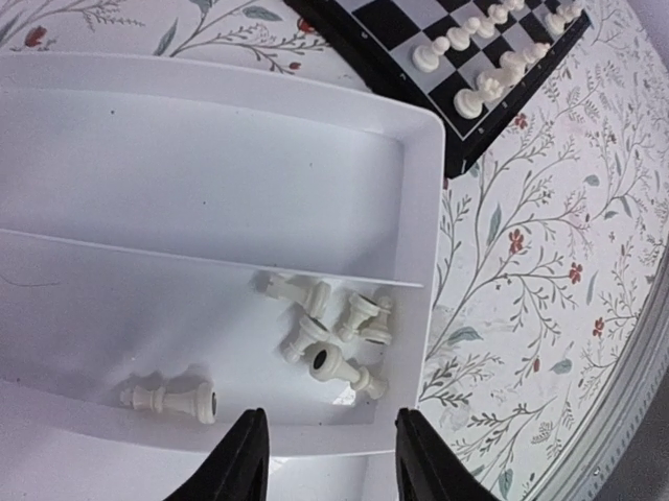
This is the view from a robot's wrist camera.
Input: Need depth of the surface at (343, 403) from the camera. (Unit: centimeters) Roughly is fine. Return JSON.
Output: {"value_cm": 17}
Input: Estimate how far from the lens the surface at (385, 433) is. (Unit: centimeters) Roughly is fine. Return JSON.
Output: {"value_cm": 17}
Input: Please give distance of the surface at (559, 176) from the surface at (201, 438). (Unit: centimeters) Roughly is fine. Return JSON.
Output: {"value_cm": 28}
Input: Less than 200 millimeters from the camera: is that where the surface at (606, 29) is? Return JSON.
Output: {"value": false}
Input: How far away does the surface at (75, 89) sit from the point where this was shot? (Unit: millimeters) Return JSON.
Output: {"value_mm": 140}
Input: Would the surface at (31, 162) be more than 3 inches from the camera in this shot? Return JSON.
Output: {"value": true}
